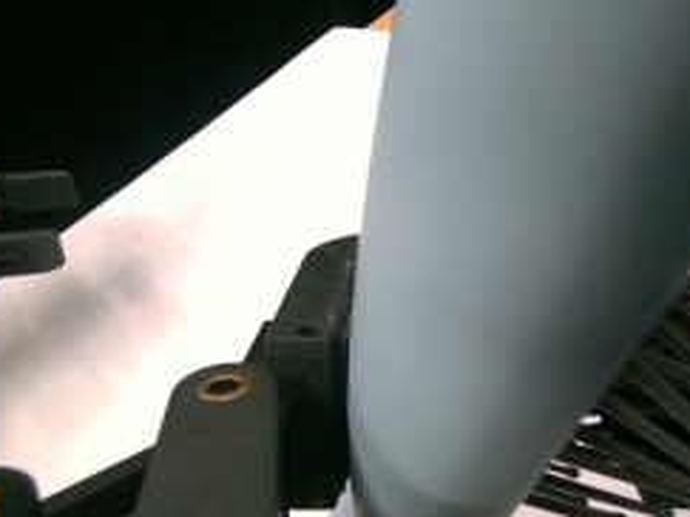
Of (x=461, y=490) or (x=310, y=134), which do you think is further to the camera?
(x=310, y=134)

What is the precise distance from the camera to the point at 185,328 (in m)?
0.401

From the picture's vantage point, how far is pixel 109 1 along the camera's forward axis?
111.5 centimetres

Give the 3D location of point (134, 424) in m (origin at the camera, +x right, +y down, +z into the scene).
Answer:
(-0.114, 0.092, 0.357)

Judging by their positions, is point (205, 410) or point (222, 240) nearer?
point (205, 410)

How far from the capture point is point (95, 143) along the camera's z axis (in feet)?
3.858

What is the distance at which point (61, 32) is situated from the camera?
1.084 m

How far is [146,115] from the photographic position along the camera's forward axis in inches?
47.89

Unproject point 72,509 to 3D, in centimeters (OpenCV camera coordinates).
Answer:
(-2.8, 2.7, 6.8)

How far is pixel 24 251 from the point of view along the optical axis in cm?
35.7

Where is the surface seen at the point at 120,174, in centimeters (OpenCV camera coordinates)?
(-41.5, -15.7, 122.4)

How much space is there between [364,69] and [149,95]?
0.752 m

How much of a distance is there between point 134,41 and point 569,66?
124.4cm

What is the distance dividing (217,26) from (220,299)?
3.248 ft

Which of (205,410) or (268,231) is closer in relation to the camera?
(205,410)

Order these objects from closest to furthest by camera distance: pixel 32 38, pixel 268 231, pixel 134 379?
pixel 134 379, pixel 268 231, pixel 32 38

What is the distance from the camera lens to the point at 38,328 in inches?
18.53

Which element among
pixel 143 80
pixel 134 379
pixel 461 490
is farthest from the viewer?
pixel 143 80

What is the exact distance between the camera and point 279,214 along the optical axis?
17.83 inches

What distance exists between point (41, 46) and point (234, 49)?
1.171ft

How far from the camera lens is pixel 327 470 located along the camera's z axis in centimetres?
8.1

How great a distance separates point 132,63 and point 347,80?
73.6 centimetres

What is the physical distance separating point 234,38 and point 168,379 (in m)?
1.057
